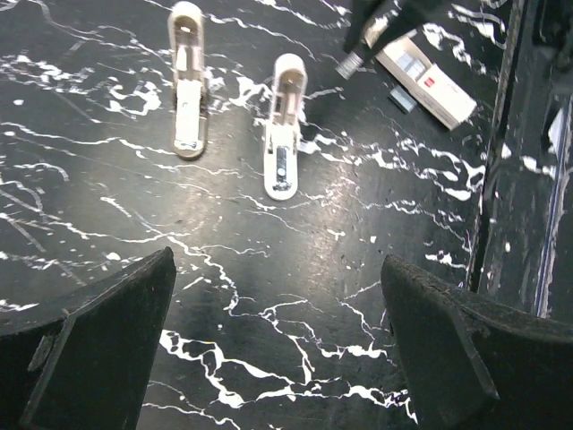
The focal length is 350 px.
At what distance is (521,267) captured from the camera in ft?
1.10

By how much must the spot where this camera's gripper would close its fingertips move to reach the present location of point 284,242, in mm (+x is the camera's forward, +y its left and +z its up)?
(151, -6, -3)

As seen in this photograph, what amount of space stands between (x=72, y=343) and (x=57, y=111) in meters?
0.27

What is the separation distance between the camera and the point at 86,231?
0.910 ft

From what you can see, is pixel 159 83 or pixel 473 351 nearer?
pixel 473 351

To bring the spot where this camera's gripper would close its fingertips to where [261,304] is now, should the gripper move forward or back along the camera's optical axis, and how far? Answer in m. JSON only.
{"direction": "forward", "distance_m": 0.143}

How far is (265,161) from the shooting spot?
298mm

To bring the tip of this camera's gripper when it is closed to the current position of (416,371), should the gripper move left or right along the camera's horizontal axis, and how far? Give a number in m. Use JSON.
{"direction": "right", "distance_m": 0.044}

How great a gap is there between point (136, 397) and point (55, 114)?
262 millimetres

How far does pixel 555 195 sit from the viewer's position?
1.140 feet

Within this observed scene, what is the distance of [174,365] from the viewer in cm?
27.6

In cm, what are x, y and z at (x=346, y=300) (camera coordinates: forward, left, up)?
(30.3, -5.8, -7.2)

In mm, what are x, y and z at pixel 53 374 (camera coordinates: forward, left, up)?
(72, 47, -33)

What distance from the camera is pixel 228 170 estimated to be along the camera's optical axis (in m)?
0.30

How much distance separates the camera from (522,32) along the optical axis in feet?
1.20

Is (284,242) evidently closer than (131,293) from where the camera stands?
No

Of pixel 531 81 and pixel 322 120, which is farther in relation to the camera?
pixel 531 81

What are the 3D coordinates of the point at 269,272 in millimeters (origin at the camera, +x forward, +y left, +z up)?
(295, 9, -47)

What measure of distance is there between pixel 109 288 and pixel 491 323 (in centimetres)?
9.7

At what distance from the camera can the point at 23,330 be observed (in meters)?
0.07

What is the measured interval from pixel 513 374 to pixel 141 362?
0.10 meters

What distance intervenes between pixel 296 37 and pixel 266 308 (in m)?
0.25

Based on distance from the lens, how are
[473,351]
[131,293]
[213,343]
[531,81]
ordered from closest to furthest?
1. [473,351]
2. [131,293]
3. [213,343]
4. [531,81]

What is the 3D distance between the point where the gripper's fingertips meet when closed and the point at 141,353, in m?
0.06

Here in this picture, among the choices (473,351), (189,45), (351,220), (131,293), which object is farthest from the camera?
(351,220)

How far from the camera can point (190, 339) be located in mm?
280

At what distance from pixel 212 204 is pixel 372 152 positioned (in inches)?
5.96
